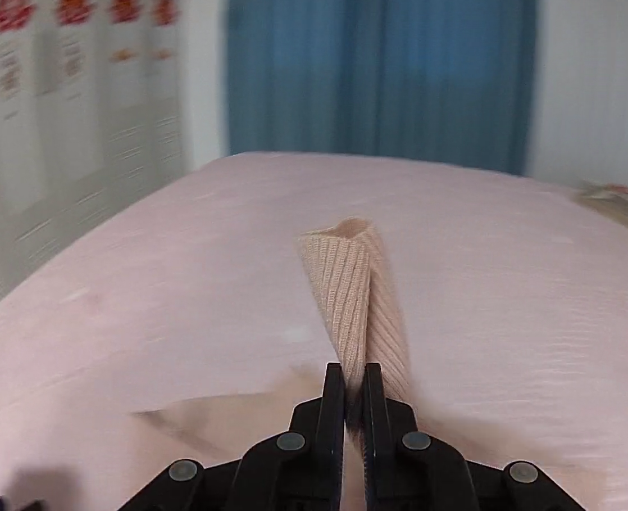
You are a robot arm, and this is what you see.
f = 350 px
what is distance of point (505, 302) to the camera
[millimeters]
488 millimeters
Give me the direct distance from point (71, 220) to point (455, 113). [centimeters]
212 centimeters
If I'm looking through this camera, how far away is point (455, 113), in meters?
1.74 meters
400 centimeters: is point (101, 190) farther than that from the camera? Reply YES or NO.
NO
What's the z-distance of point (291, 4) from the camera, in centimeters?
170 centimeters
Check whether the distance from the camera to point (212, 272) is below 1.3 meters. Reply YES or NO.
YES
